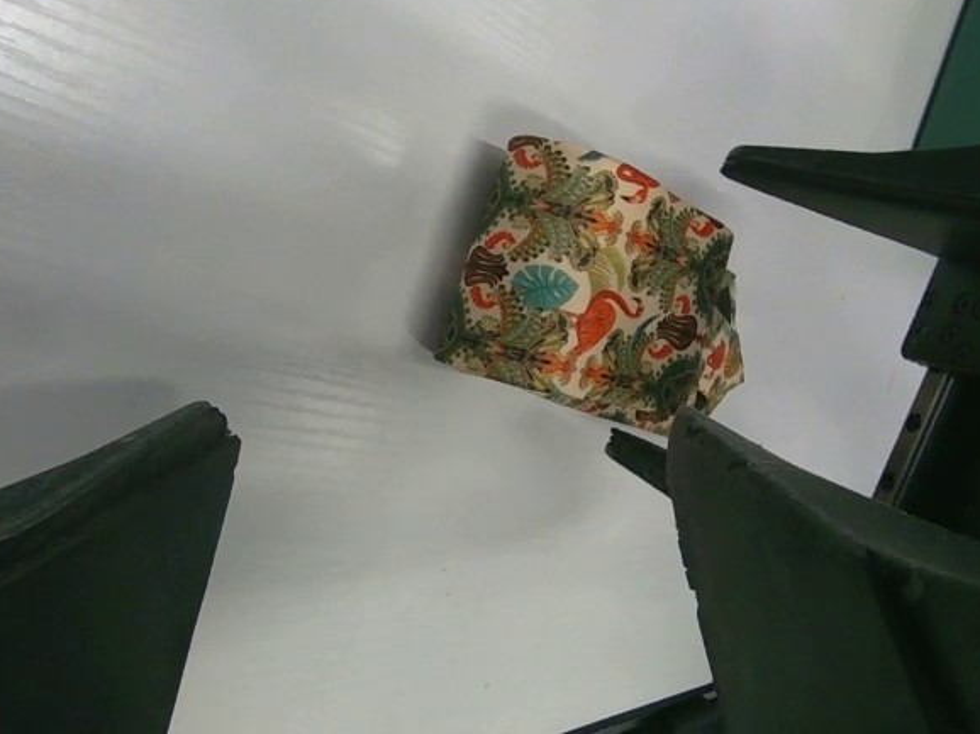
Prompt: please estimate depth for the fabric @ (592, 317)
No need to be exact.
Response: Approx. 8 inches.

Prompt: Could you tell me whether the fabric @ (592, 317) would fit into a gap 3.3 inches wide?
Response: Yes.

